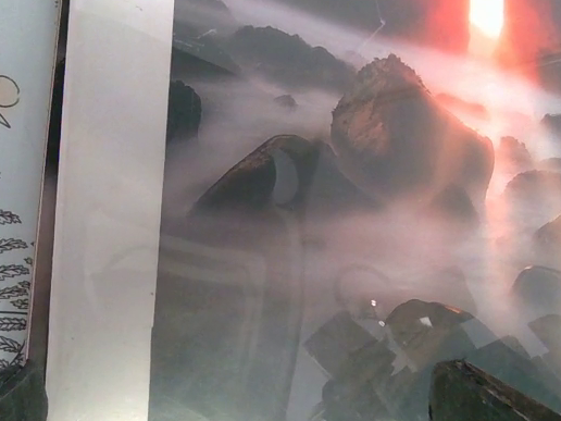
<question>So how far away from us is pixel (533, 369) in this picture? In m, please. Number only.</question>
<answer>0.204</answer>
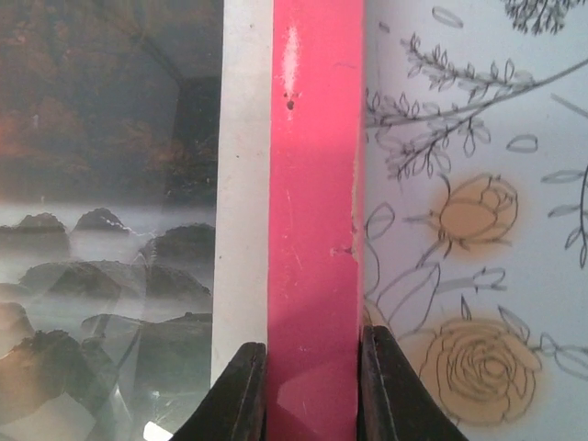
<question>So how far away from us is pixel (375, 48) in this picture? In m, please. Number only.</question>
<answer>0.109</answer>
